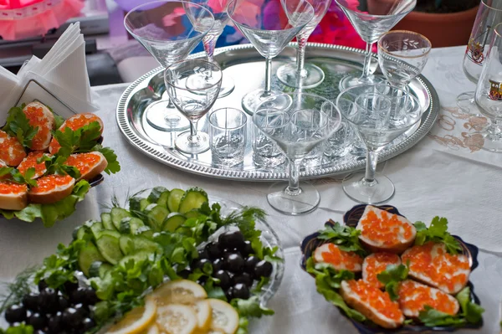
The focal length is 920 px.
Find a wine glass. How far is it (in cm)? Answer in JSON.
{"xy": [296, 143], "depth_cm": 97.4}
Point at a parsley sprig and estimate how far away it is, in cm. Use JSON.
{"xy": [437, 234], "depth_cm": 93.3}
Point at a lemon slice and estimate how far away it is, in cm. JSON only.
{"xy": [179, 293], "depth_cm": 87.2}
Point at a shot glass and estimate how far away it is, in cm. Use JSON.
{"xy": [227, 136], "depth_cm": 111.5}
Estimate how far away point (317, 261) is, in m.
0.912
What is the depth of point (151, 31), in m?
1.197
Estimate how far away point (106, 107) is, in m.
1.208
